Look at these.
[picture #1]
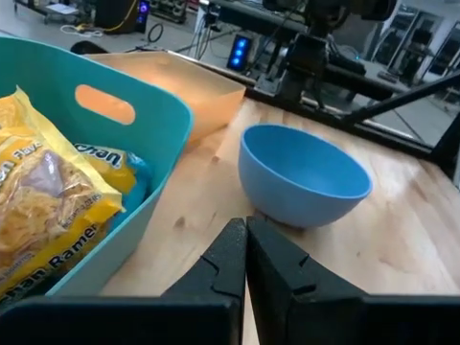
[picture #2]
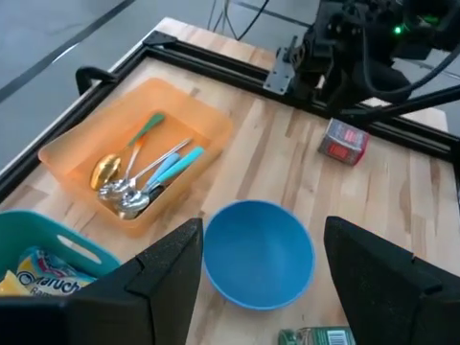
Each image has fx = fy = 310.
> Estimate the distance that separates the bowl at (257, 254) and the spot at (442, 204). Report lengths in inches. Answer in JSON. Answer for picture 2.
{"answer_in": 15.3}
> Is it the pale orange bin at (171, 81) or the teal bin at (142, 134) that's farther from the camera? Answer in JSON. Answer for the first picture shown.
{"answer": "pale orange bin"}
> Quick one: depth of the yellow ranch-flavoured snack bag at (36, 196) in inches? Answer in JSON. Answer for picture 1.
{"answer_in": 6.9}
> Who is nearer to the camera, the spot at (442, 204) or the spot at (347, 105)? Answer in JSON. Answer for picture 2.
{"answer": "spot at (347, 105)"}
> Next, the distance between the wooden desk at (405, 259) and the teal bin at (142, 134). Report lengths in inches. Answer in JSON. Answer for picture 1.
{"answer_in": 12.8}
